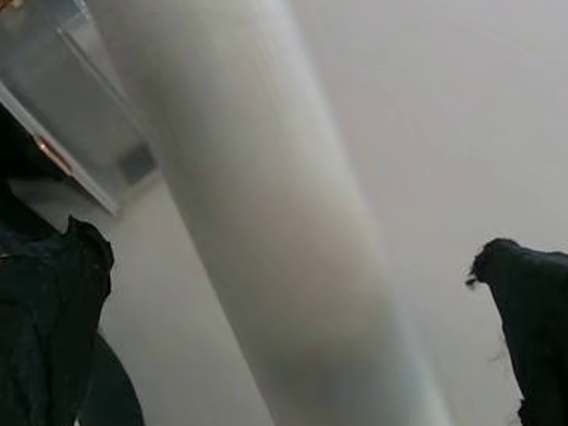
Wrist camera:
From the viewpoint of this photo, the spot at column 21, row 58 is 27 inches away.
Checking the spot at column 564, row 278 against the spot at column 89, row 61, the one with less depth is the spot at column 564, row 278.
Of the spot at column 32, row 289 and the spot at column 82, row 145, nearest the camera position is the spot at column 32, row 289.
In this photo, of the spot at column 85, row 206 and the spot at column 33, row 133, the one closer to the camera is the spot at column 33, row 133.
